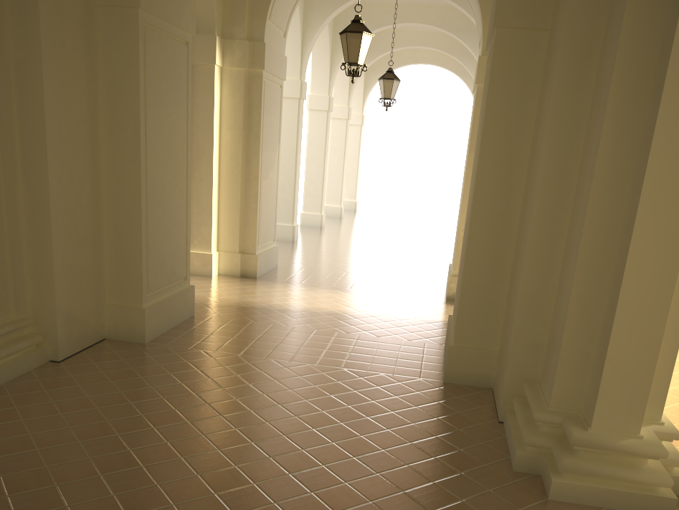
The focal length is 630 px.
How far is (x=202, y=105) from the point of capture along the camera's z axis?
1112 centimetres

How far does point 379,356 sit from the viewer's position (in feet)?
24.8

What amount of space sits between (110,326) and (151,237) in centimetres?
116

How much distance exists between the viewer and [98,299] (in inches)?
284

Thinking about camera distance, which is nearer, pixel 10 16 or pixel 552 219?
pixel 552 219

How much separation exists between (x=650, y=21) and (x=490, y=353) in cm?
343

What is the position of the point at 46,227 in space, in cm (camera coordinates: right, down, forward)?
(-288, -26, 630)

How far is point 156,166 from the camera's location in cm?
749

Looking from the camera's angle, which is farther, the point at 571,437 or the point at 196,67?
the point at 196,67

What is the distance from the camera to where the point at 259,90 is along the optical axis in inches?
446

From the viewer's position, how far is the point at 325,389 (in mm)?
6299

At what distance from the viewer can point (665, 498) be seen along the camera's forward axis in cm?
428

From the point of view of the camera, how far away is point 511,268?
6.54m

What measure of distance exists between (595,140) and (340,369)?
11.7ft

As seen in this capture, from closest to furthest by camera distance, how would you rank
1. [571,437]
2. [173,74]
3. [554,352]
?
[571,437] < [554,352] < [173,74]

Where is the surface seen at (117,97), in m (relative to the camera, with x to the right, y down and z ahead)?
(-2.36, -1.66, 7.04)

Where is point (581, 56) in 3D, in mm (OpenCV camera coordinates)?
(1931, -1564, 5298)

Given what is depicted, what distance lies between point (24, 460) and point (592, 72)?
5299 mm

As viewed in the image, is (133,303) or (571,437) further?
(133,303)

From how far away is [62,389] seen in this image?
5.80 metres

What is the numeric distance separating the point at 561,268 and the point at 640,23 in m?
1.93

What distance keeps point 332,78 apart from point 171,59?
12.8 metres

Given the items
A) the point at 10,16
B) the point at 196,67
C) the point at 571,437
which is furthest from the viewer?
the point at 196,67
